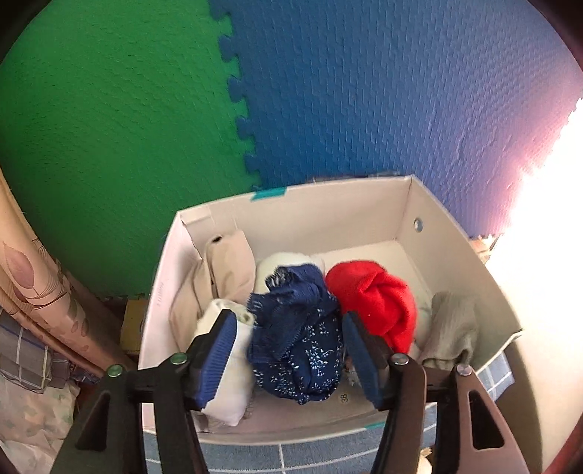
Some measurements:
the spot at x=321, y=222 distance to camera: 272 mm
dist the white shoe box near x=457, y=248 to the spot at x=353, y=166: 272 mm
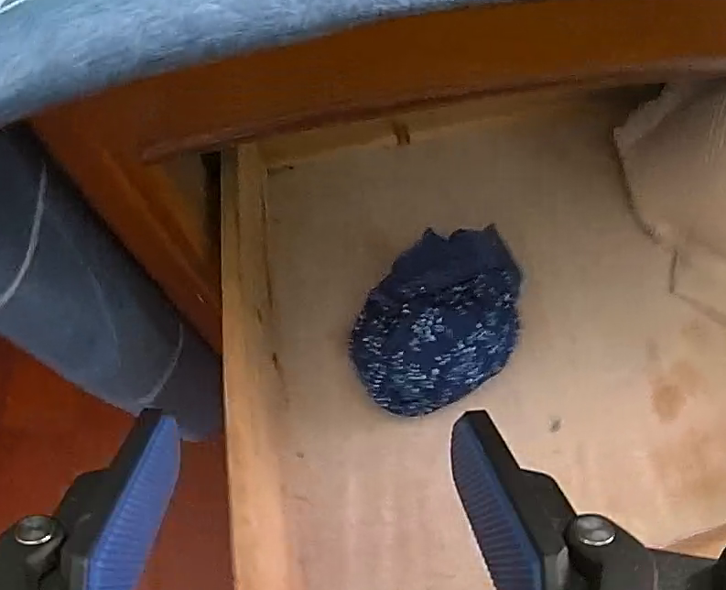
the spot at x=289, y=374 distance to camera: 296 mm
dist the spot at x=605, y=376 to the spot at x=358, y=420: 132 mm
